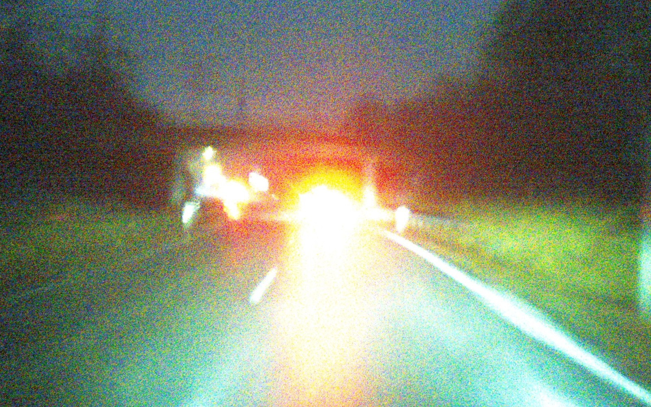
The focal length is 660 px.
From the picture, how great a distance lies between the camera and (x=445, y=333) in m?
7.45

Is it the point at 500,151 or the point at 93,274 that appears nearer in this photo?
the point at 93,274

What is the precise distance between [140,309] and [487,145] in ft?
92.9

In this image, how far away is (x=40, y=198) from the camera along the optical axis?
23393 millimetres

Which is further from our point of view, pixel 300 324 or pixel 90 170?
pixel 90 170

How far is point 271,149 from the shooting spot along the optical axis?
51.0 m

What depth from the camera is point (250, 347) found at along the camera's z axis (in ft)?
23.0

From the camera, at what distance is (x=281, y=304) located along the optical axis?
9.83 meters

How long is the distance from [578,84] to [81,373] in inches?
783

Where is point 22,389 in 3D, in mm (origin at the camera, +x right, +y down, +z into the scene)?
(-2469, 1441, 5542)

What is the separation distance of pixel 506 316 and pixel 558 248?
916 cm

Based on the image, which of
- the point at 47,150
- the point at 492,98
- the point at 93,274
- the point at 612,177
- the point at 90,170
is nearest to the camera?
the point at 93,274

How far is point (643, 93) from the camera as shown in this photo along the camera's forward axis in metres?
18.3

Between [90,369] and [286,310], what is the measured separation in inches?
136

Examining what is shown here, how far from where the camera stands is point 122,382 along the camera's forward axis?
571 cm

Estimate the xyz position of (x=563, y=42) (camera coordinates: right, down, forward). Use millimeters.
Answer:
(8242, -5320, 22532)

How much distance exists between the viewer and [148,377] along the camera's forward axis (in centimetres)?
586

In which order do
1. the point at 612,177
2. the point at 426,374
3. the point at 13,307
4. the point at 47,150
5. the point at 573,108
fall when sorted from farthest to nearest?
the point at 47,150 > the point at 573,108 > the point at 612,177 > the point at 13,307 > the point at 426,374

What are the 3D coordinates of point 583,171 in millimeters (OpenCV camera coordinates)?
(8809, -1042, 22194)

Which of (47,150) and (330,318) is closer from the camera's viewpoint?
(330,318)

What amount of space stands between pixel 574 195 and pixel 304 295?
1452cm

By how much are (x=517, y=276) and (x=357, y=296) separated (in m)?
4.86

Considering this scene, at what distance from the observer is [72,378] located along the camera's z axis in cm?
585
